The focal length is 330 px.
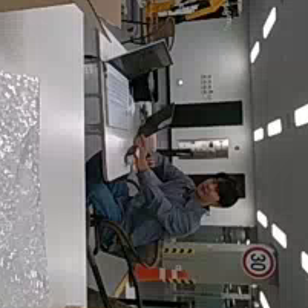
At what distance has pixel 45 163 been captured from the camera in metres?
0.507

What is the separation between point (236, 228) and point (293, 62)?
5975mm

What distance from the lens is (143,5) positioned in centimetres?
600.4

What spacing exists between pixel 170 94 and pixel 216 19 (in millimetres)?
2619

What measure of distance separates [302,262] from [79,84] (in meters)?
6.129

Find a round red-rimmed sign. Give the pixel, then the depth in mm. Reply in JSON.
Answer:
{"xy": [259, 262], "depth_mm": 4711}

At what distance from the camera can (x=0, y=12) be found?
1.338 feet

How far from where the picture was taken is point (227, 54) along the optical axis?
10.061m

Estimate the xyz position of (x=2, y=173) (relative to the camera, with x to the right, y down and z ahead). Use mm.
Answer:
(-145, 19, 308)

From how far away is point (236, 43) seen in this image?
32.750 ft

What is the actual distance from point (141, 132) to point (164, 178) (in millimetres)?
536

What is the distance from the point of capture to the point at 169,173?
2.198 meters

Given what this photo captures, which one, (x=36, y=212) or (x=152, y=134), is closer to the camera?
(x=36, y=212)

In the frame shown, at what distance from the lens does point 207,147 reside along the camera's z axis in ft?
34.204

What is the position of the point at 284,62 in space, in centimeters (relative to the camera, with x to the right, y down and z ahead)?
(251.3, -179.3, 657.2)

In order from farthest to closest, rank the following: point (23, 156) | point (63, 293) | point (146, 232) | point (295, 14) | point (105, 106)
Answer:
point (295, 14) > point (146, 232) > point (105, 106) > point (63, 293) > point (23, 156)

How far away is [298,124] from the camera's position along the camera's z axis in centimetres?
585.3

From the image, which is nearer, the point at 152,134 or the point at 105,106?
the point at 105,106
